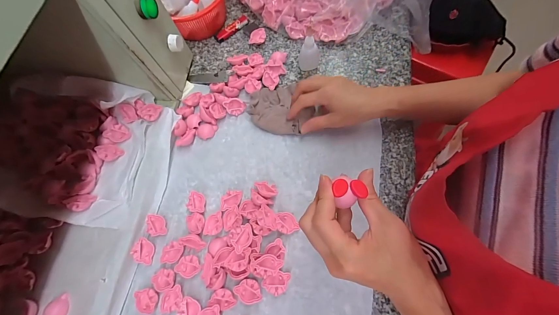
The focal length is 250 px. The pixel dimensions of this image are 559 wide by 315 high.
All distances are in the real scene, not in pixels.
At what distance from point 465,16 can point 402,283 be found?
0.772m

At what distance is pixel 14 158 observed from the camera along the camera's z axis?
0.396 m

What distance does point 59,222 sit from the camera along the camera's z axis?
361 millimetres

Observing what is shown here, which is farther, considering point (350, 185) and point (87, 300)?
point (87, 300)

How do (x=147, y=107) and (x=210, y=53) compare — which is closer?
(x=147, y=107)

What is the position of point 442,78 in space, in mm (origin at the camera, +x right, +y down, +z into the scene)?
(476, -231, 734)

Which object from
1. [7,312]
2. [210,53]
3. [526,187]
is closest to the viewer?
[526,187]

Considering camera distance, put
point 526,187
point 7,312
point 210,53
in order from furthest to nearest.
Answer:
point 210,53 → point 7,312 → point 526,187

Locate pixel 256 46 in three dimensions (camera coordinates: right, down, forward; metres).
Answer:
(-0.044, -0.214, 0.487)

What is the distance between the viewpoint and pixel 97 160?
39.4 centimetres

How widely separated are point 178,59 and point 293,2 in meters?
0.240

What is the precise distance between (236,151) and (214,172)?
48mm

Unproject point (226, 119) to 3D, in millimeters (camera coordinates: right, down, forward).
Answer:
(-92, -66, 436)

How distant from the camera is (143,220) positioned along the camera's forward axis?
0.370m

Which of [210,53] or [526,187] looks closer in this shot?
[526,187]

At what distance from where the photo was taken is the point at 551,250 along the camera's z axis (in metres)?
0.154

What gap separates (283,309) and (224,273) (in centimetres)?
9.0

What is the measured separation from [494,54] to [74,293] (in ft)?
3.423

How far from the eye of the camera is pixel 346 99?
1.150 feet

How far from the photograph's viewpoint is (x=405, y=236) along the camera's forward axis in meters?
0.204

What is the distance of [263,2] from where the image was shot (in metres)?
0.473

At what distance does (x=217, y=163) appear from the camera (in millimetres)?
404

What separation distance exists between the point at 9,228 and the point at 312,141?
45.5cm
